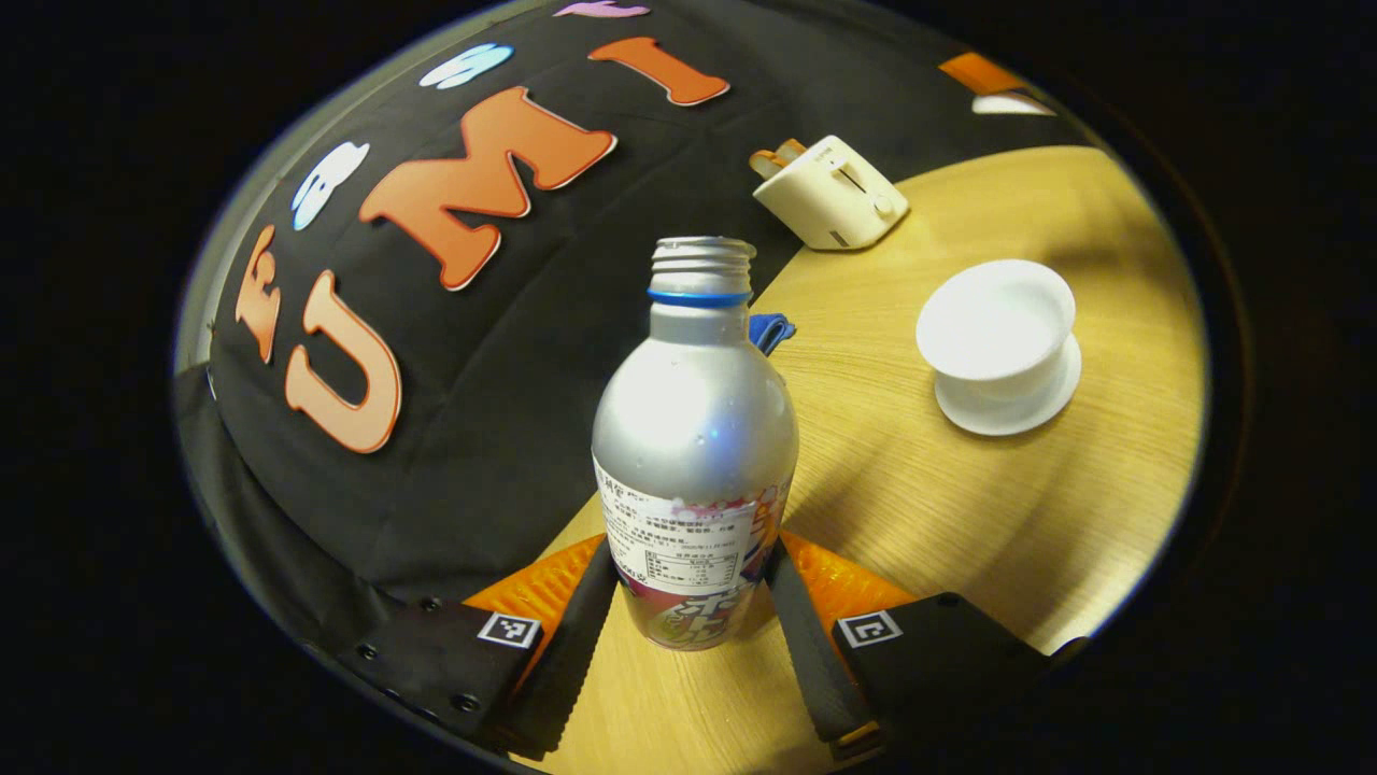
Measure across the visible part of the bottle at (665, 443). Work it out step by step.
Actual size ≈ 5.5 cm
Edge pixels: (592, 443), (797, 443)
Apparent size = 797 − 592 = 205 px
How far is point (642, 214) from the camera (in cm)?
43.0
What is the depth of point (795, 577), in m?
0.097
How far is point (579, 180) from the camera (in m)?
0.379
